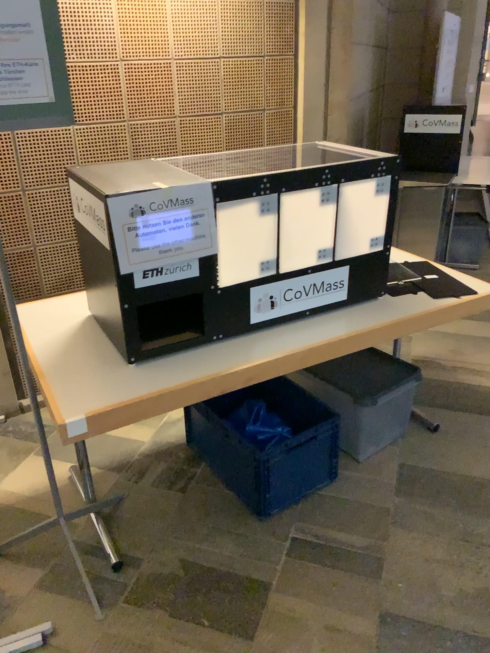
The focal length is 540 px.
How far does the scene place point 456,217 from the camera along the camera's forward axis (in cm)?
447

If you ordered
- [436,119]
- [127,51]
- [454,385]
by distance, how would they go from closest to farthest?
[127,51], [454,385], [436,119]

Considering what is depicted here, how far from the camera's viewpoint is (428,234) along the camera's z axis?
4.07 metres

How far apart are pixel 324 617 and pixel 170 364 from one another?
3.01 feet

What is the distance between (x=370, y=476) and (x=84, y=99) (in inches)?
79.7

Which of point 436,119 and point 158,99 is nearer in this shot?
point 158,99

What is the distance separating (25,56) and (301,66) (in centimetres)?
185

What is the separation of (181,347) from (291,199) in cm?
58

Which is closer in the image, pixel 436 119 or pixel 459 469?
pixel 459 469

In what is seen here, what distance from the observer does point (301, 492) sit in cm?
211

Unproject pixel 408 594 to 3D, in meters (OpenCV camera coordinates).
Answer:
(0.53, 0.88, 1.74)

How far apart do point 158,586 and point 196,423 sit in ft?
2.30

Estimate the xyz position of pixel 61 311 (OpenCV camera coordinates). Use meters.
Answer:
(-0.67, -0.03, 2.00)

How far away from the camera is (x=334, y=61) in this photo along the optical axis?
9.72ft

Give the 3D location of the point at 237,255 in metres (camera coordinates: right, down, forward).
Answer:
(-0.02, -0.20, 1.67)

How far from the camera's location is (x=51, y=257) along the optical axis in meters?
2.54

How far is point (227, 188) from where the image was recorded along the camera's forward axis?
1.58m

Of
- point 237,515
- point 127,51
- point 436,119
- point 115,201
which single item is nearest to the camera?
point 115,201

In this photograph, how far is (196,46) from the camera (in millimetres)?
2549

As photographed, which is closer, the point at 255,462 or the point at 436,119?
the point at 255,462

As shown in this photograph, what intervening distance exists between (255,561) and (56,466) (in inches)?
37.5

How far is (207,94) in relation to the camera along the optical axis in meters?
2.66

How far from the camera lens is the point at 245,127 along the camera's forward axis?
283 cm
